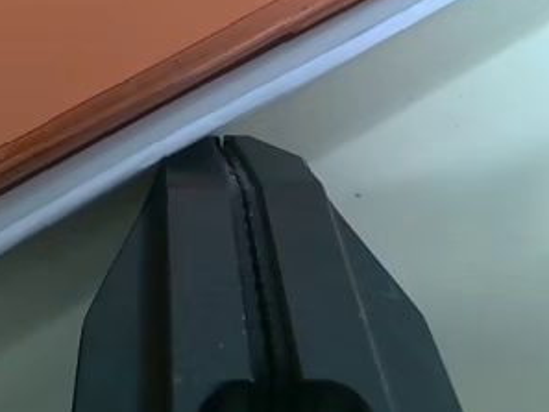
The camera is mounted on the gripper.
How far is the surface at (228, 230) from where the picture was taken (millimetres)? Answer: approx. 73mm
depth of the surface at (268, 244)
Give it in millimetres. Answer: approx. 72mm
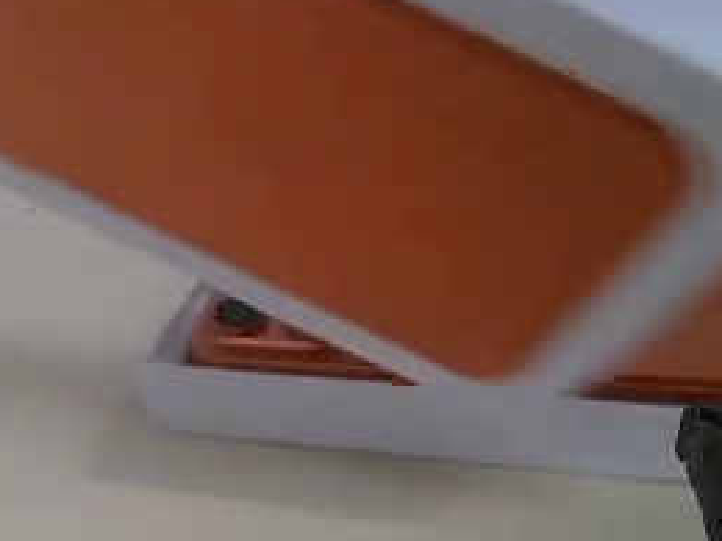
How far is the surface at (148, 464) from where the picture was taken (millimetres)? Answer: approx. 255mm
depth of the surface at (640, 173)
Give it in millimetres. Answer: approx. 162mm
